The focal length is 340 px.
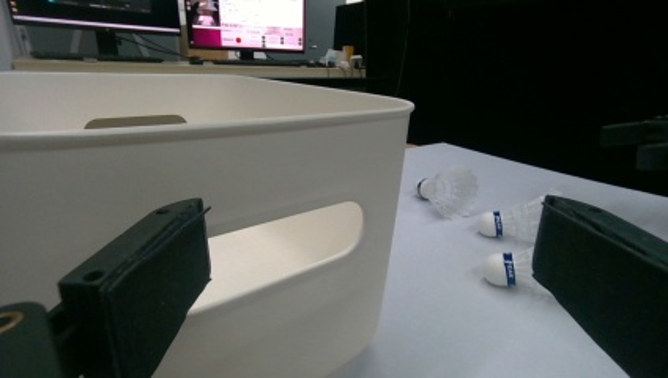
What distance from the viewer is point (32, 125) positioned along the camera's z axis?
10.38 inches

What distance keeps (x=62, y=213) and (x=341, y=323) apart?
0.430 ft

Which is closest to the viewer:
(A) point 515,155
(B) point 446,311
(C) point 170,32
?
(B) point 446,311

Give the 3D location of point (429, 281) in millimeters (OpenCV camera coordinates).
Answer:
(78, 76, 282)

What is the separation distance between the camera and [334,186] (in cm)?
13.4

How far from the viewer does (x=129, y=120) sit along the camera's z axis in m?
0.29

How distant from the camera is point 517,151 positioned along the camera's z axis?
1203mm

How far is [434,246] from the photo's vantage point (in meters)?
0.34

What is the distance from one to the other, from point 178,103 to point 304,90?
0.15 m

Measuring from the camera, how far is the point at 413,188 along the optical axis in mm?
490

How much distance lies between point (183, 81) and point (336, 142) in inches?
9.95

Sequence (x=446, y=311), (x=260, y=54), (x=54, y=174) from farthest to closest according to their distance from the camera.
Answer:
(x=260, y=54) > (x=446, y=311) > (x=54, y=174)

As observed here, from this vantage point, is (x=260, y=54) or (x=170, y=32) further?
(x=260, y=54)

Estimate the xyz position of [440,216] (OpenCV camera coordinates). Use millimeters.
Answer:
(125, 33, 403)

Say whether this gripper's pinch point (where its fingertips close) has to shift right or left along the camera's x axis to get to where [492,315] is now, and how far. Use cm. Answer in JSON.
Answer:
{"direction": "right", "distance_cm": 10.4}

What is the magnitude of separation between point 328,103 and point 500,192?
1.177 feet

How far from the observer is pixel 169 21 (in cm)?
154.2

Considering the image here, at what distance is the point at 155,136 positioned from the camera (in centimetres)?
8.8

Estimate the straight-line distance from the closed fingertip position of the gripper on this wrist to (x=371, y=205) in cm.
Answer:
3.9

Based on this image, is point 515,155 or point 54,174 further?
point 515,155

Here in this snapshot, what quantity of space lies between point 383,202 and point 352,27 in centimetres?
229.3

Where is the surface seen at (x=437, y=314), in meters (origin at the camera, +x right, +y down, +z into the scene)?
(0.074, 0.090, 0.245)

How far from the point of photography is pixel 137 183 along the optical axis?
89 mm

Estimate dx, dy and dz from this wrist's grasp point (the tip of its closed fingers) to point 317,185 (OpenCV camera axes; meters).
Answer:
(-0.016, -0.009, 0.014)

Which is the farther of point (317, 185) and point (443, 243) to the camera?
point (443, 243)

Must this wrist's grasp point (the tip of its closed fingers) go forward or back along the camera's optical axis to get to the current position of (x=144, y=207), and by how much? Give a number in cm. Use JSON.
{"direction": "back", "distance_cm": 3.1}

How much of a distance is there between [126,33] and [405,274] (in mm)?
1820
